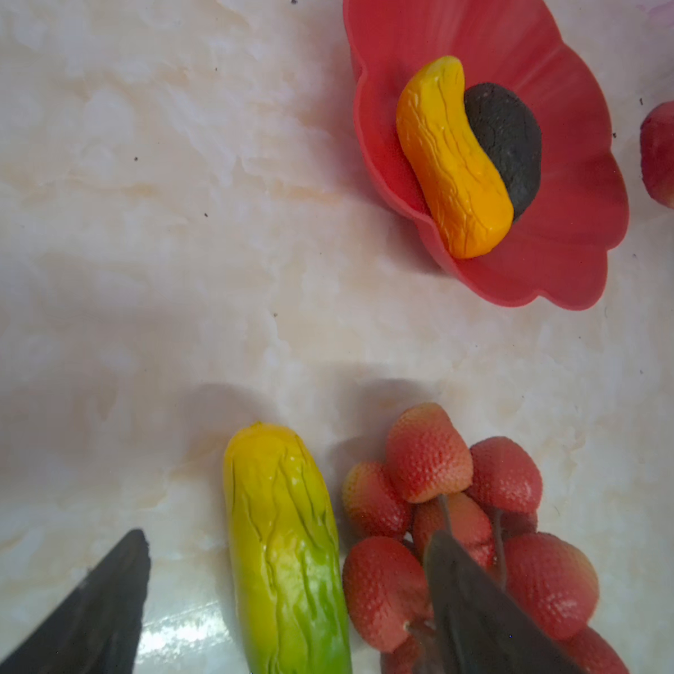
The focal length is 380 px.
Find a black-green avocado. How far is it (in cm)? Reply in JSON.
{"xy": [502, 120], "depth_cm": 25.5}
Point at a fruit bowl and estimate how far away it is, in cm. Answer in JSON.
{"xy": [502, 36], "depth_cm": 29.7}
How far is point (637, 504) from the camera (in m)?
0.312
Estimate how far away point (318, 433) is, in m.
0.215
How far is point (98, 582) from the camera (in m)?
0.076
